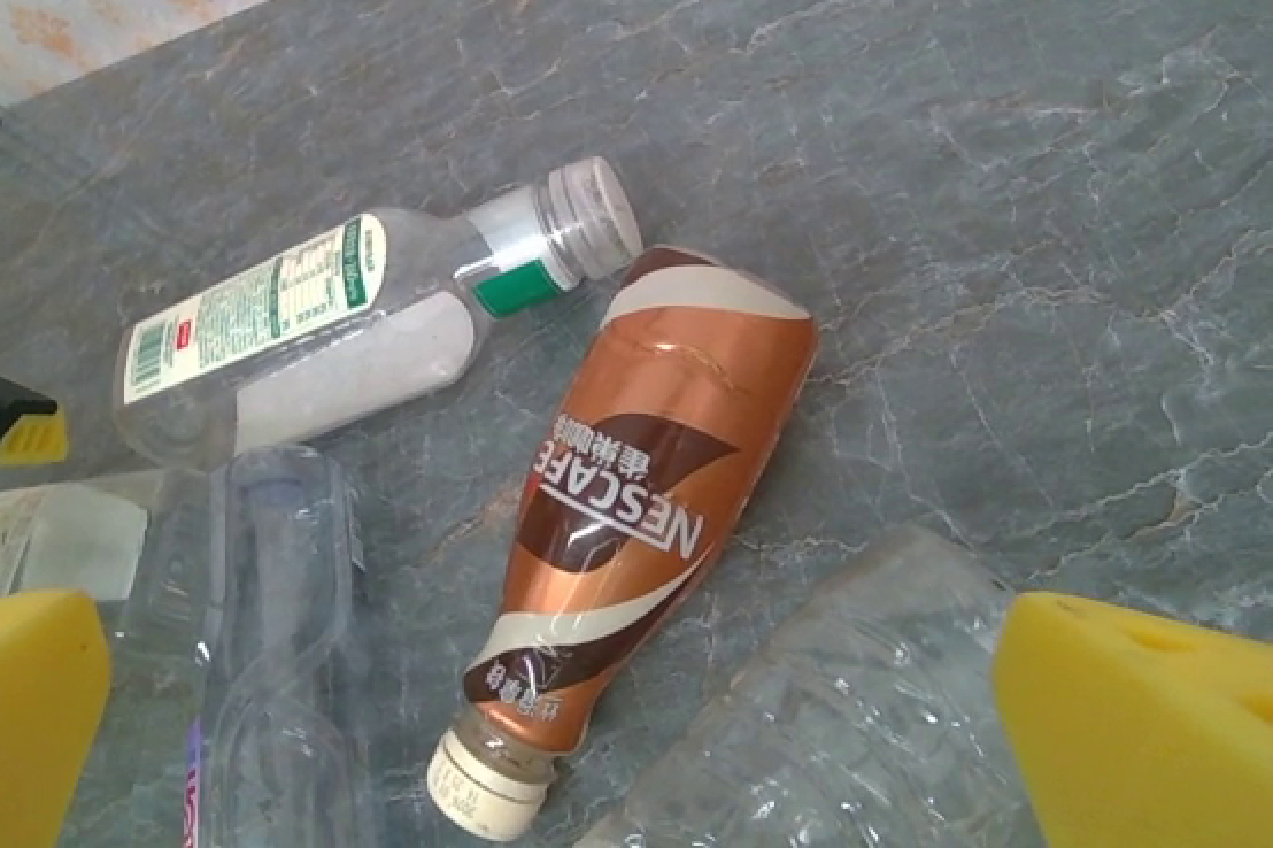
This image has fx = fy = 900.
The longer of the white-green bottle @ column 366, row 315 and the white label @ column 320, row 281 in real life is the white-green bottle.
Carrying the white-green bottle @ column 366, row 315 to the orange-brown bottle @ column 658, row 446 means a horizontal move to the right in the frame.
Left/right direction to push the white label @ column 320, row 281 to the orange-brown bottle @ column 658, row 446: right.
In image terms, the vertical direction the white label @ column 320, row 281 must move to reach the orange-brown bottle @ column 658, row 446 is down.
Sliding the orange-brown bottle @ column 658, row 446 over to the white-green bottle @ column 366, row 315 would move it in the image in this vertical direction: up.
